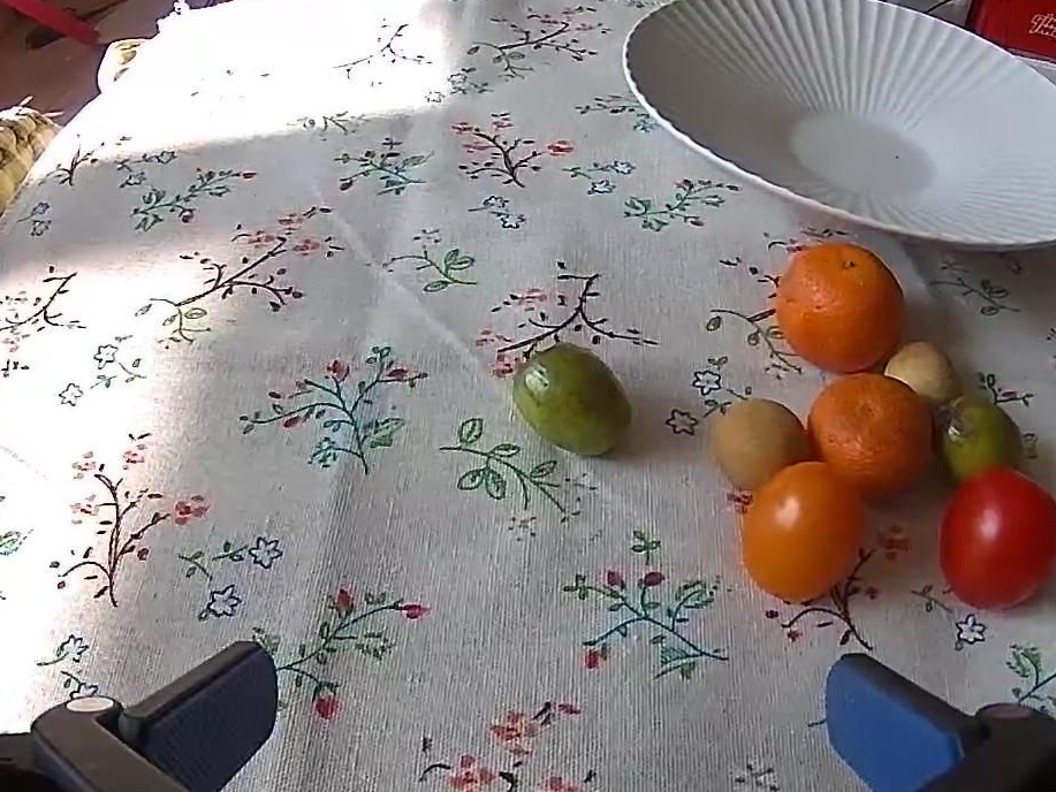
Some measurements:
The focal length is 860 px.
(1) When the green fruit located at (568,395) is pulled away from the red tomato located at (1003,525), which side of the green fruit located at (568,395) goes last, right or left?
Solution: right
(2) Which has fewer pixel columns between it and the image's right edge: the orange tomato located at (805,520) or the green fruit located at (568,395)?
Solution: the orange tomato
(3) Which side edge of the image, right or left, would the red tomato located at (1003,525) reach first if pushed sideways along the shortest route out?
Solution: right
(4) Which is safer from a crop that removes the top part of the photo, the red tomato located at (1003,525) or the green fruit located at (568,395)?
Solution: the red tomato
(5) With sorted(objs, key=lambda o: o.x), would the orange tomato located at (805,520) appear before or after a detection at the image's centre column?
Solution: after
(6) Does the white ribbed plate located at (881,114) lie within pixel columns 0 to width / 2?
Solution: no
